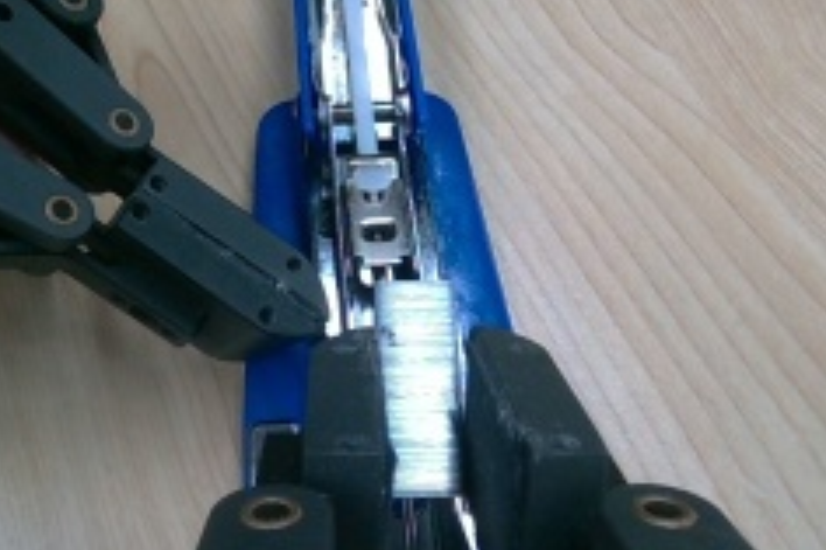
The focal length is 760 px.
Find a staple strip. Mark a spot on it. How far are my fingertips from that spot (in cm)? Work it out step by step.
Where the fingertips would meet: pixel (422, 401), depth ≈ 11.2 cm
Staple strip: pixel (418, 394), depth ≈ 9.6 cm
Forward = object depth − fingertip depth = 9.6 − 11.2 = -1.6 cm
Right of the fingertips ≈ -0.2 cm
Down from the fingertips ≈ -0.2 cm
Straight-line distance = √(forward² + right² + down²) = √((-1.6)² + (-0.2)² + (-0.2)²) = 1.6 cm
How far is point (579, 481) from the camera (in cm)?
7.3
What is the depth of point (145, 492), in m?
0.15
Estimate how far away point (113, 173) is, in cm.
13.0
